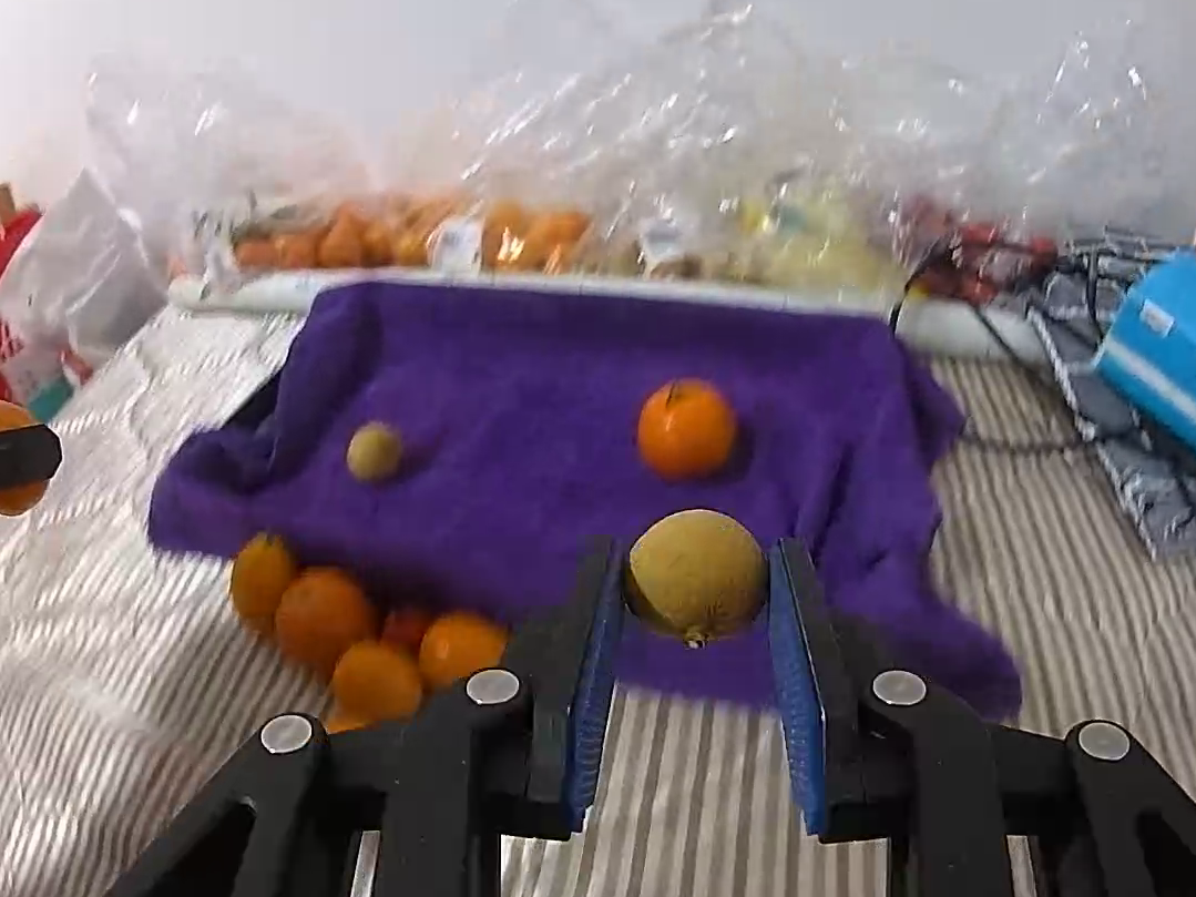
> If the small yellow-green fruit at (x=374, y=451) were nudged slightly to the left in the image, would the gap between it and the small yellow fruit at (x=695, y=573) in the photo shrink?
No
> Using pixel coordinates with the origin at the top-left corner, does the small yellow-green fruit at (x=374, y=451) have a larger x value than the tangerine at (x=686, y=429)?
No
> If the camera's far clipping plane were pulled steadily inward, which of the small yellow fruit at (x=695, y=573) or the tangerine at (x=686, y=429) would get clipped first?
The tangerine
> Reading the image from its top edge downward, does the small yellow fruit at (x=695, y=573) come after the tangerine at (x=686, y=429)?
Yes
